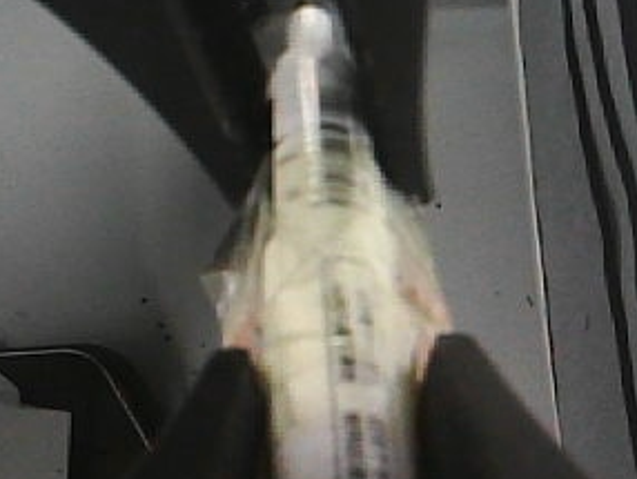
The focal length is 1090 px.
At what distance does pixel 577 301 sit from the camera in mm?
556

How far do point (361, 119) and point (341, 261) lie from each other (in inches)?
1.11

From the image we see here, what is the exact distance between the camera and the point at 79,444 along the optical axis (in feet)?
2.97

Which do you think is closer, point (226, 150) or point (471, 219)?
point (226, 150)

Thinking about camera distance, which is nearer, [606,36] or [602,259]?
[606,36]

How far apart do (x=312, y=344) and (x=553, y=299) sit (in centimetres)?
53.0

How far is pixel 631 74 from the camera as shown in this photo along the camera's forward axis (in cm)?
42.7

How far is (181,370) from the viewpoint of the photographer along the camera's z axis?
109.5cm

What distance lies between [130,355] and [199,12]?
3.296 feet

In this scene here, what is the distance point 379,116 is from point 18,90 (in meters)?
1.15

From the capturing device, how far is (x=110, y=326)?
1118mm

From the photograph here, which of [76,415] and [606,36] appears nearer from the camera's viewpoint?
[606,36]

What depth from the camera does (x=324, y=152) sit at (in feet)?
0.43

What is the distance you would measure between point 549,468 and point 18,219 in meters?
1.13

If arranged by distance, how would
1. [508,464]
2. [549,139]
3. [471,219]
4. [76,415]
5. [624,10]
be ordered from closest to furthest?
[508,464], [624,10], [549,139], [76,415], [471,219]

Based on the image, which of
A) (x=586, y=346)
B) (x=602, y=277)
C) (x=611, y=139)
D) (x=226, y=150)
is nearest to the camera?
(x=226, y=150)

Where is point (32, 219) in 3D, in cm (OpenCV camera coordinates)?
(-30.2, -2.2, 116.6)

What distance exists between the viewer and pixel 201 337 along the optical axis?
110.6 centimetres

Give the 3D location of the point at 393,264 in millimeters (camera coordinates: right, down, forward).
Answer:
(8, 3, 120)

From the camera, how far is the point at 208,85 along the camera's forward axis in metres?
0.13

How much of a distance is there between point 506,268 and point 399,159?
0.98 m

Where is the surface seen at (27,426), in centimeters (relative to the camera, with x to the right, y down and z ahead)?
(-20.8, 13.3, 81.0)

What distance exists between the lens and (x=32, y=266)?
114.8 centimetres
